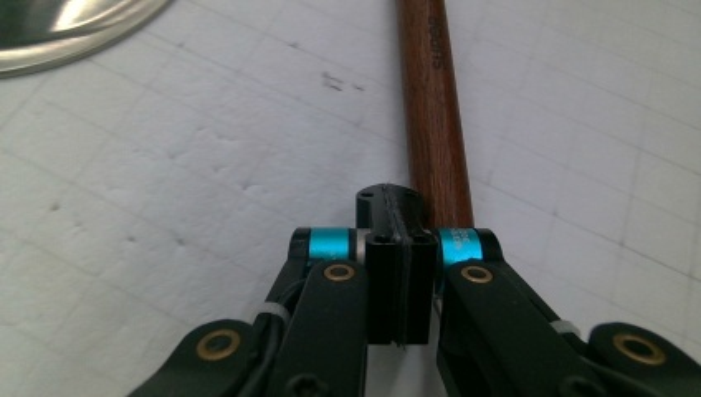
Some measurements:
Prompt: how far is it the spot at pixel (647, 176) to the spot at pixel (640, 153)
Measure in cm. Number only.
Response: 0.9

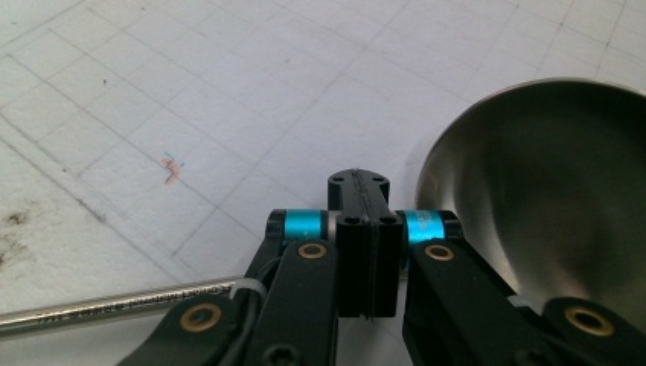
Prompt: how far is it the spot at pixel (390, 173) to the spot at pixel (127, 221)
Measure in cm. Number only.
Response: 9.2

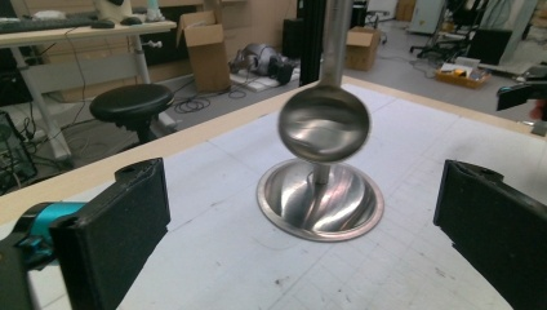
Prompt: how far is it the spot at pixel (170, 85) to the spot at pixel (128, 63)
Measure in cm. Number only.
Response: 69.4

